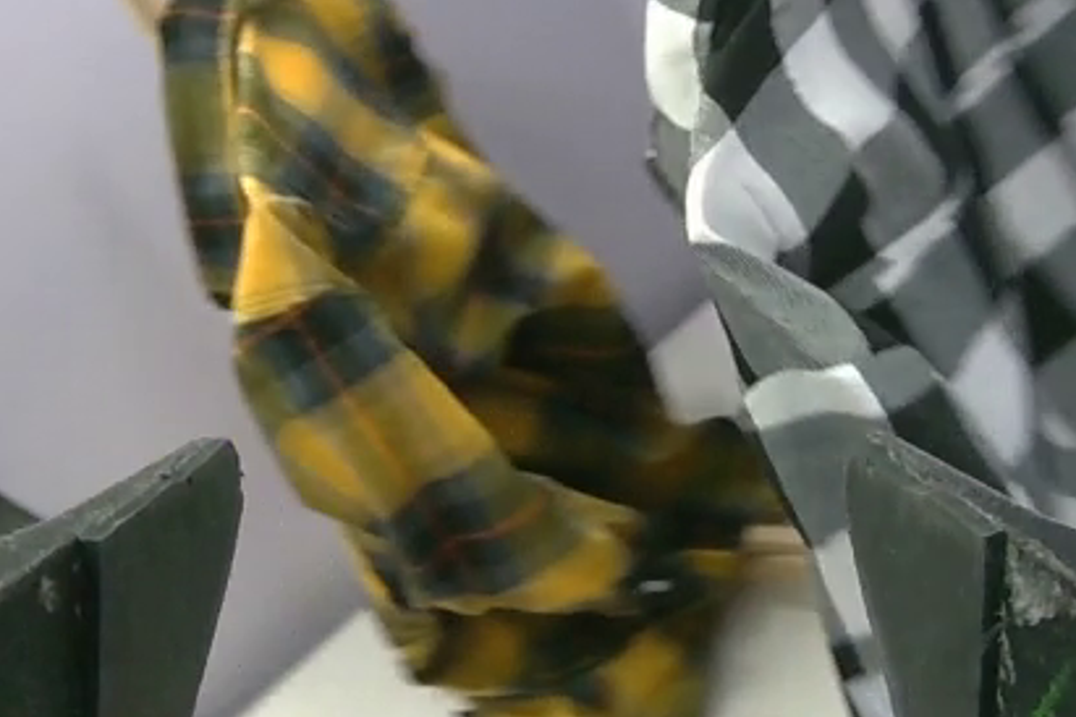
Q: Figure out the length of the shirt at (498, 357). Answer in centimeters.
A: 48.3 centimetres
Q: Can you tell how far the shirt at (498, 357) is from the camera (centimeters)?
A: 55.5 centimetres
